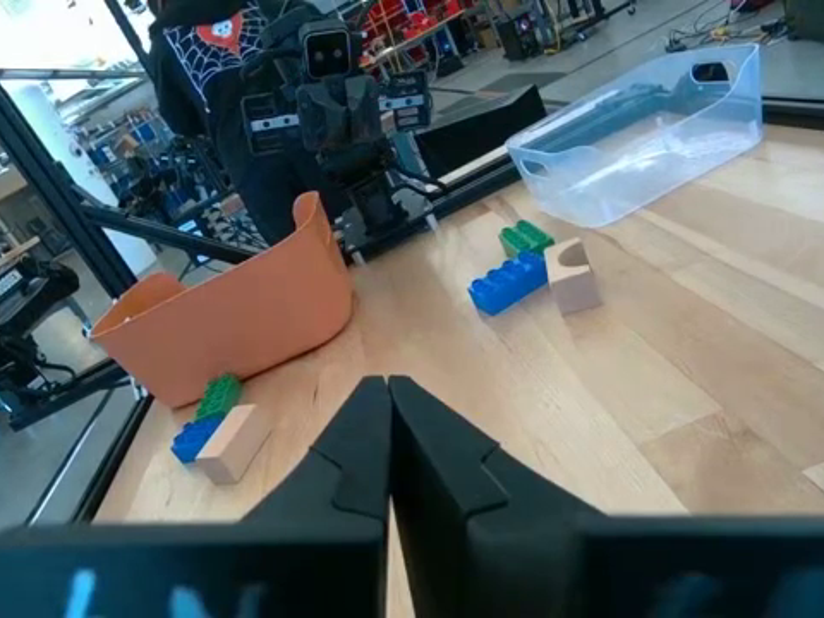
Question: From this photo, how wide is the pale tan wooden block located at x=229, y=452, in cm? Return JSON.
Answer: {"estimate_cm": 3.6}

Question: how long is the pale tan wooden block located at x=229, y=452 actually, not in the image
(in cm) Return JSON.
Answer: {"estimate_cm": 6.7}

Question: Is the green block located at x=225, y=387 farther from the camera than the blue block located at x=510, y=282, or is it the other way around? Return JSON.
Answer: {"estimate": "green block"}

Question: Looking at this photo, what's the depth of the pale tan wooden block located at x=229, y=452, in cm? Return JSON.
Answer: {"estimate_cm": 43.1}

